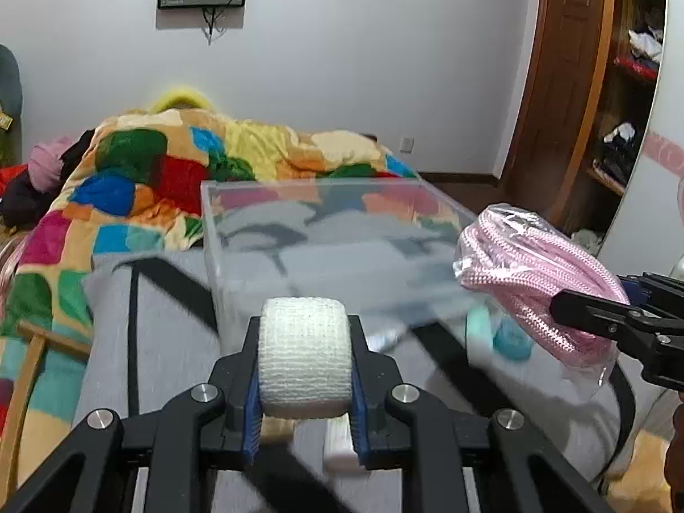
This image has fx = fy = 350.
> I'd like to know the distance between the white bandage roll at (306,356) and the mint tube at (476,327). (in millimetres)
238 millimetres
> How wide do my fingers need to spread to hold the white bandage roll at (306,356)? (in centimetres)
2.5 centimetres
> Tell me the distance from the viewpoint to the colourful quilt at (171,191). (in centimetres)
68.6 centimetres
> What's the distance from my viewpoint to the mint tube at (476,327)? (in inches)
10.5 inches
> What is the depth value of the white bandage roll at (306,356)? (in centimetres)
8.5 centimetres
